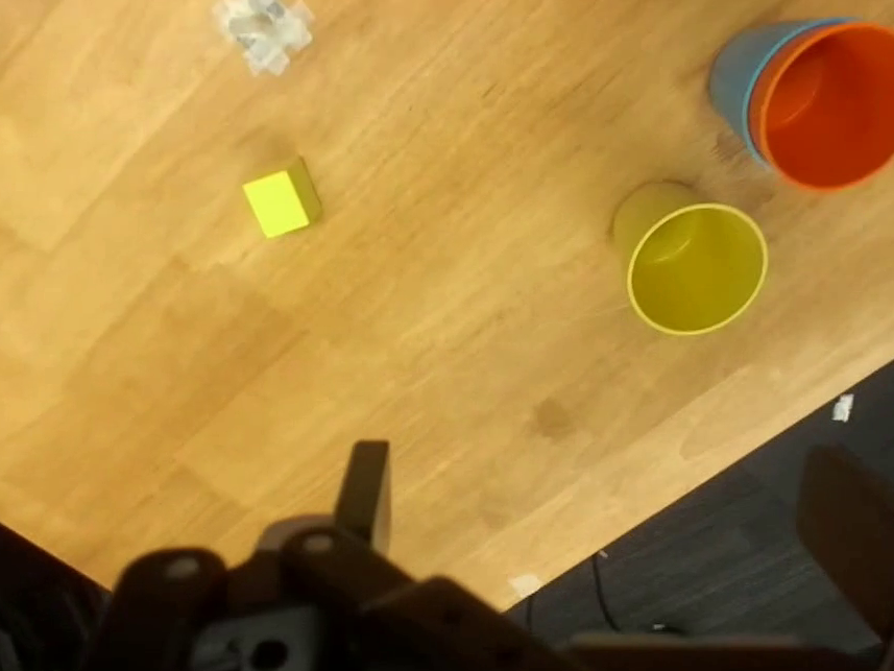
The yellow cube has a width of 38 mm.
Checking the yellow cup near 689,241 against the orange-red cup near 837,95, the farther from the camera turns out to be the yellow cup.
